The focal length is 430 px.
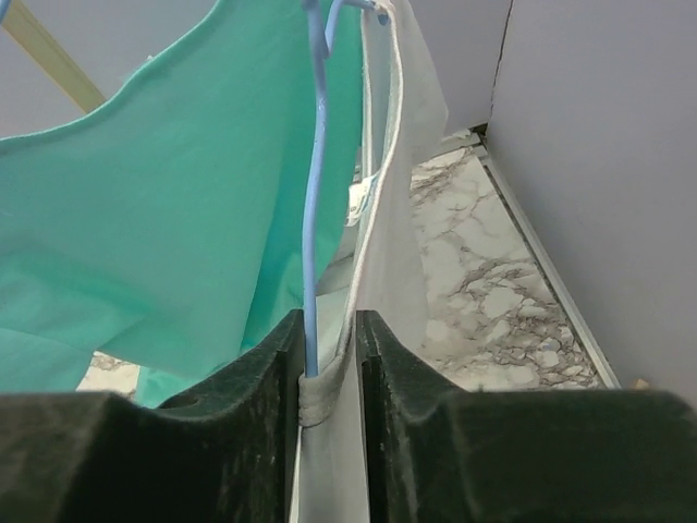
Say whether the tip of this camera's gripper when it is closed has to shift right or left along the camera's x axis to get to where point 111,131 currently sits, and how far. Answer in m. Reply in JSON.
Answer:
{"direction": "left", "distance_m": 0.140}

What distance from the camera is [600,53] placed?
0.432 metres

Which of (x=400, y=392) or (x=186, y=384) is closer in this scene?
(x=400, y=392)

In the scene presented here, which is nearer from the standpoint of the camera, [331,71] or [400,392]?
[400,392]

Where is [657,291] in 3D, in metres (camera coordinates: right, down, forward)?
(0.330, 0.030, 0.456)

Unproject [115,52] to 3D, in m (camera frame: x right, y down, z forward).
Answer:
(-0.263, -0.236, 0.474)

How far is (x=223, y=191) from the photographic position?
0.369 m

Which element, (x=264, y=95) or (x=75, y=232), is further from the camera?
(x=264, y=95)

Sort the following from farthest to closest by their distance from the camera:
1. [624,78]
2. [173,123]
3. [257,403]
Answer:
[624,78], [173,123], [257,403]

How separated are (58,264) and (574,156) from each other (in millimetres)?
556

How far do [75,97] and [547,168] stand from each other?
571mm

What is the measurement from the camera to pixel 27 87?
1.560ft

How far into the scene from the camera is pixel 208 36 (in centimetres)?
27.1

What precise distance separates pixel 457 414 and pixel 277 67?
34.4 cm

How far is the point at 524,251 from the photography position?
63.2 cm

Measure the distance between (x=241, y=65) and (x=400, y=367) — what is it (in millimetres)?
282

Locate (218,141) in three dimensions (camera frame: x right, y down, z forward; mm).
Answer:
(-102, -95, 331)

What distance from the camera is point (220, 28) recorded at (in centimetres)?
27.4

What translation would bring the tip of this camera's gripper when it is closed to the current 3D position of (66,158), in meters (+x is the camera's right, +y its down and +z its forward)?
(-0.163, -0.081, 0.104)

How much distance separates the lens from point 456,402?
0.038 meters

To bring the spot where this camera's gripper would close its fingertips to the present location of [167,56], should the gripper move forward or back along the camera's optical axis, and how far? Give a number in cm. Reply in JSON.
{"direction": "forward", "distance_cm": 10.8}

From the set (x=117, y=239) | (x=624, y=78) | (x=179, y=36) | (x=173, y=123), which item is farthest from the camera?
(x=179, y=36)

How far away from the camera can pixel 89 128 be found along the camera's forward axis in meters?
0.250

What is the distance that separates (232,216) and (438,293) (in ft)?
1.109

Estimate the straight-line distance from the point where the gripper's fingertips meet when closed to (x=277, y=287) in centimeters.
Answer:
45.0

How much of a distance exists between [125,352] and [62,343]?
0.401ft

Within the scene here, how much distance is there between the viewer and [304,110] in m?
0.398
